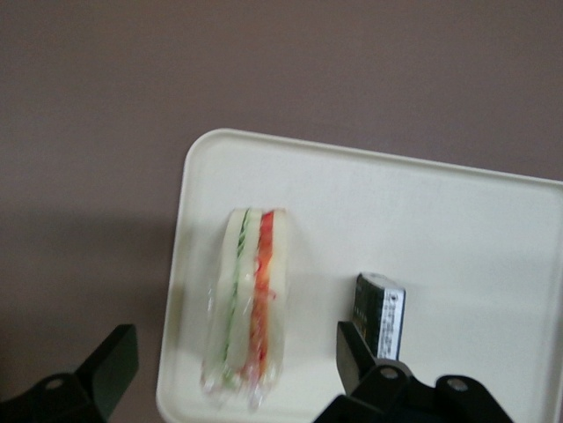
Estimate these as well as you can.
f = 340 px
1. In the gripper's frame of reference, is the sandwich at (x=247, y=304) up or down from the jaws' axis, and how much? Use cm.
2 cm down.
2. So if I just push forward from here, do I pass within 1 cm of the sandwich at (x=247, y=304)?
No.
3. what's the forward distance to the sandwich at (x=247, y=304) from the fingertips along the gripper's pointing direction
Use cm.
Roughly 7 cm.
